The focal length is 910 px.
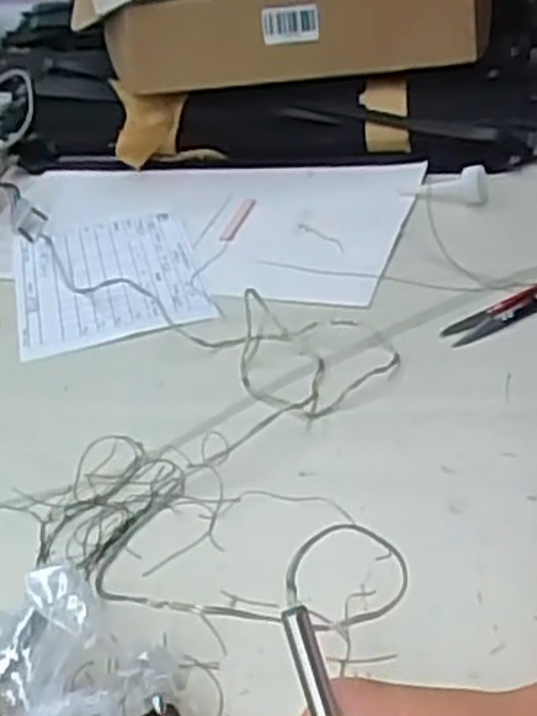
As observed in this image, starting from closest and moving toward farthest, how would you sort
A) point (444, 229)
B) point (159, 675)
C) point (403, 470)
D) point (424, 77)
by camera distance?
1. point (159, 675)
2. point (403, 470)
3. point (444, 229)
4. point (424, 77)

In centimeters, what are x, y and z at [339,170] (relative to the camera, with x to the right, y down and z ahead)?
(6.8, -17.8, 86.8)

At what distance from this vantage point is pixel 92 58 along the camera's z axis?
0.977 metres

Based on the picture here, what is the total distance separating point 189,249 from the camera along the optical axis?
751 millimetres

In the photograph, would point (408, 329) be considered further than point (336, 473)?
Yes

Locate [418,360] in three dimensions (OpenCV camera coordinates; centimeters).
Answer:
(9.7, 0.1, 58.3)

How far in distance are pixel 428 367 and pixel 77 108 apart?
526 millimetres

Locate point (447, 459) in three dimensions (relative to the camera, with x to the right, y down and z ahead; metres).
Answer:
(0.099, 0.056, 0.496)

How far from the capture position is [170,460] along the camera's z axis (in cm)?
52.3

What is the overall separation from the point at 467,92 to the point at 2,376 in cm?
51.0

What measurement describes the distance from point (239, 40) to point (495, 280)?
1.213 ft

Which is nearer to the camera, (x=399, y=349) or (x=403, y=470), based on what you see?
(x=403, y=470)

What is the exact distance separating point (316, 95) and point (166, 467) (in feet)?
1.614

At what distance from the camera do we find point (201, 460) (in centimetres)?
51.1

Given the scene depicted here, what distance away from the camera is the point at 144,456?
53.2cm

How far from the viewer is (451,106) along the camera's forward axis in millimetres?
859

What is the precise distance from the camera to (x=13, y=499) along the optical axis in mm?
511

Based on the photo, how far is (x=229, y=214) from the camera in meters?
0.793

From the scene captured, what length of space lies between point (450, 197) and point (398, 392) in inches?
11.63

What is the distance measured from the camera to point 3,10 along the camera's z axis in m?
1.201

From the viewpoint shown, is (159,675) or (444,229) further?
(444,229)

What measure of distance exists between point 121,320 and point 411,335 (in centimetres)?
21.1

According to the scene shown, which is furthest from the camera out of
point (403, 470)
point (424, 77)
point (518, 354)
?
point (424, 77)
